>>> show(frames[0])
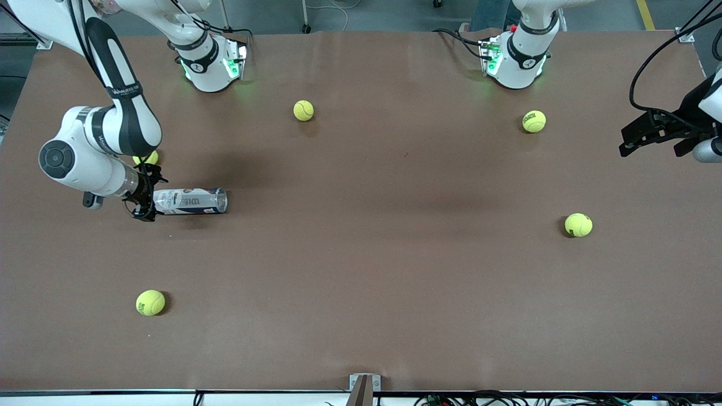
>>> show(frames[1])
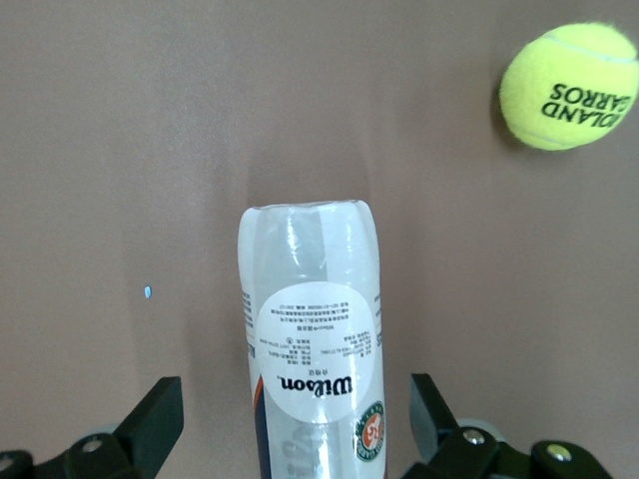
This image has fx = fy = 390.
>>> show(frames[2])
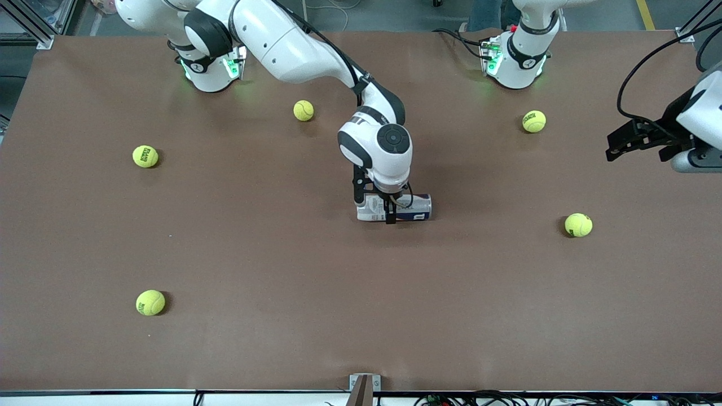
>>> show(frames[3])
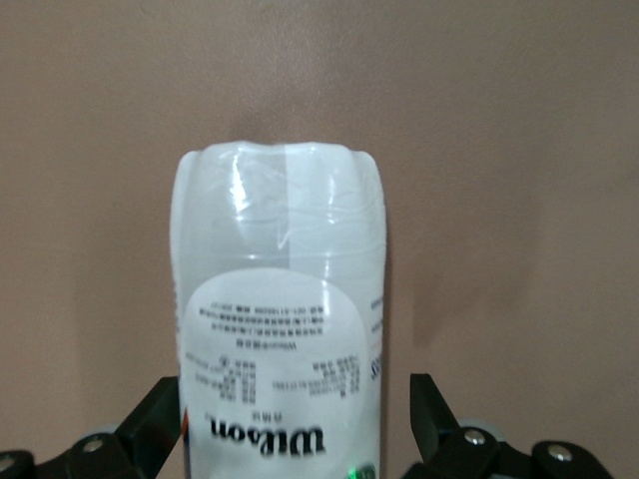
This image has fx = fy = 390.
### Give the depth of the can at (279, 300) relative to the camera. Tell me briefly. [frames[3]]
4.7 in or so.

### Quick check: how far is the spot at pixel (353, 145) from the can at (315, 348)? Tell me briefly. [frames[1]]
It comes to 5.0 in.

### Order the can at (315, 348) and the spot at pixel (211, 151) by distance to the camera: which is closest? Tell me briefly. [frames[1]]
That would be the can at (315, 348).

